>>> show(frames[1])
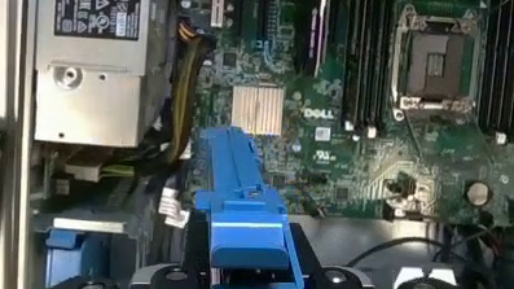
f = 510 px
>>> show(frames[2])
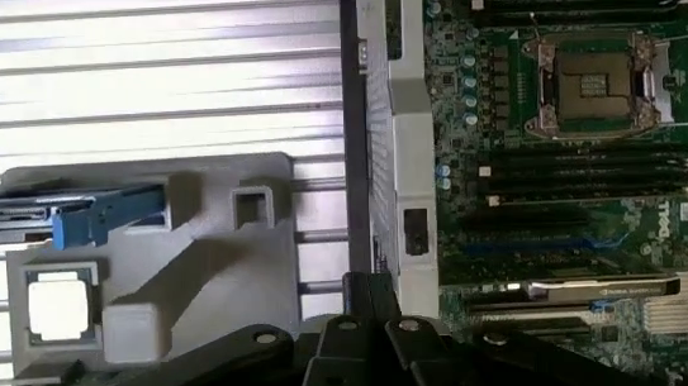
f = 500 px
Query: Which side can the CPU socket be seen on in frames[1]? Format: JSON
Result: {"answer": "right"}
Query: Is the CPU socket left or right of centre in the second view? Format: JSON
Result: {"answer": "right"}
